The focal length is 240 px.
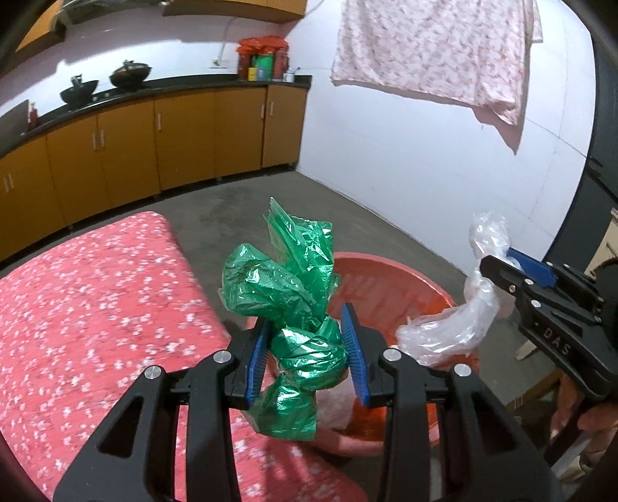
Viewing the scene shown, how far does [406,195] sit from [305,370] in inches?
55.16

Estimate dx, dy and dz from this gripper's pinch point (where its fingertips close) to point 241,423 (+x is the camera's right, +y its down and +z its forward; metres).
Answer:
(-0.052, 0.101, 0.015)

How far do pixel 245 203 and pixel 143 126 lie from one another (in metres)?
0.852

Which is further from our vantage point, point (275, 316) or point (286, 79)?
point (286, 79)

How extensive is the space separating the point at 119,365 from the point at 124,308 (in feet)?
0.242

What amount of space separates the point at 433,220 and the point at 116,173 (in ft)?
6.283

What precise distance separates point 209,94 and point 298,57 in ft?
2.921

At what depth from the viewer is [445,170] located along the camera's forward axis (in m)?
1.058

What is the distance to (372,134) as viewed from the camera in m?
1.325

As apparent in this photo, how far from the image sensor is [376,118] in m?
1.262

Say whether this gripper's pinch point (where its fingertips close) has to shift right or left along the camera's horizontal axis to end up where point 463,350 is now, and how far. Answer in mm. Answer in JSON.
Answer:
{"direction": "right", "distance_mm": 89}

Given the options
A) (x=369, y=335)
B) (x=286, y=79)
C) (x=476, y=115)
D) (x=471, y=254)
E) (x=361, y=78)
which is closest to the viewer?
(x=369, y=335)

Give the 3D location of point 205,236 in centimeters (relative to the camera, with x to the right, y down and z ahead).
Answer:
(-53.5, -7.4, 114.9)

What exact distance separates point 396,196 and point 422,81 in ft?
2.363

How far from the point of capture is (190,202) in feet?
4.591

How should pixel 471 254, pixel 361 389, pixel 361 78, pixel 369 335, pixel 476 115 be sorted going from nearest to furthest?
pixel 361 389, pixel 369 335, pixel 476 115, pixel 471 254, pixel 361 78

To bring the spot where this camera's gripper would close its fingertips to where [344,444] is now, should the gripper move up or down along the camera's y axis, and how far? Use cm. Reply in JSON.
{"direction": "down", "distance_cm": 11.4}

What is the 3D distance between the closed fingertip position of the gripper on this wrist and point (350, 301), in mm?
253

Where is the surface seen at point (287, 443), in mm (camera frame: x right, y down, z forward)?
(-17, 149, 138)

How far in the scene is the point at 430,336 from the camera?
0.392 ft

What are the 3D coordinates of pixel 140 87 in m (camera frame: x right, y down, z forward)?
(-1.142, -1.102, 1.008)

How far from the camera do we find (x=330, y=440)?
0.140 metres

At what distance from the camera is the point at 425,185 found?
1186mm

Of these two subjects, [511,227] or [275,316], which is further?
[511,227]

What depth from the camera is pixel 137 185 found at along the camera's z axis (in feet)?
3.914

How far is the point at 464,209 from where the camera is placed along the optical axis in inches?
41.14
